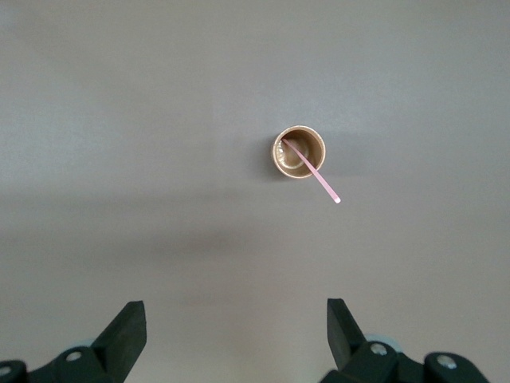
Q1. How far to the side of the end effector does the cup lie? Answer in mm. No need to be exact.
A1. 116 millimetres right

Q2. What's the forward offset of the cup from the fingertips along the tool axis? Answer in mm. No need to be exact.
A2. 378 millimetres

